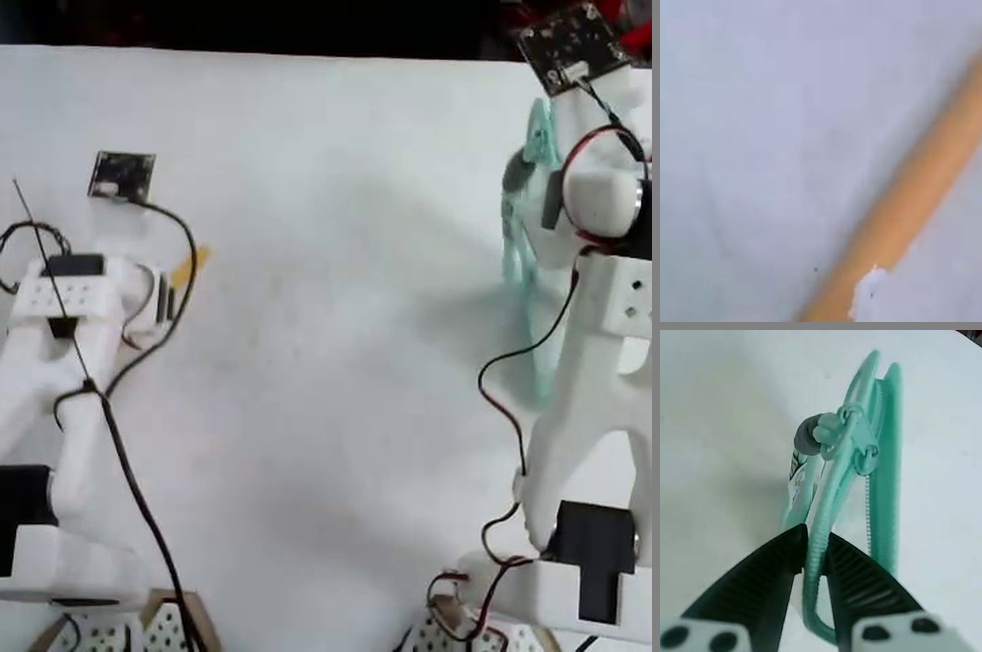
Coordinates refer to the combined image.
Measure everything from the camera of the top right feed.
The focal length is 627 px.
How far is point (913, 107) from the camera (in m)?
0.147
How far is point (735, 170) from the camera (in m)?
0.148
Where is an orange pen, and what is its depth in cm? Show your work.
Location: (941, 171)
Edges: (890, 183), (934, 212)
Size in the image = sqrt((934 - 890)**2 + (212 - 183)**2) = 53 px
Physical size ~ 1.2 cm
Depth = focal length * physical size / size in the image = 627 * 1.2 / 53 = 14.2 cm
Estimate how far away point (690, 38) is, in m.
0.147
